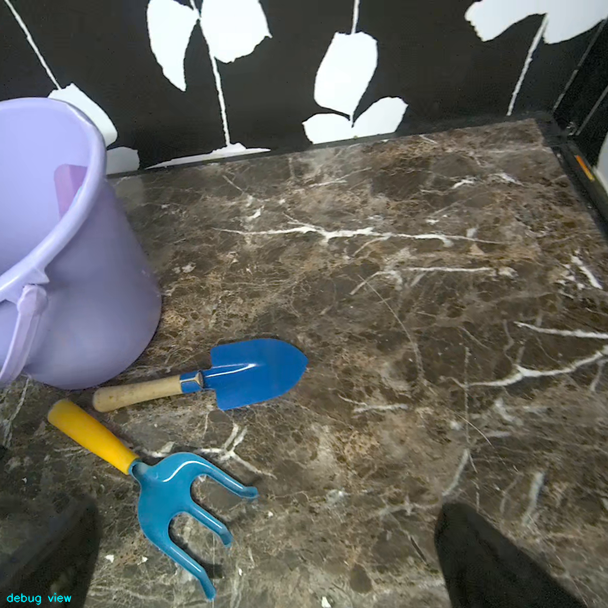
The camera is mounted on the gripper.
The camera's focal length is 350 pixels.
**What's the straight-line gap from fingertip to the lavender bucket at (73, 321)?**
around 232 mm

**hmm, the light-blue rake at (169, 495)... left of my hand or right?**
left

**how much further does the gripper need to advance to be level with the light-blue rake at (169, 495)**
around 142 mm

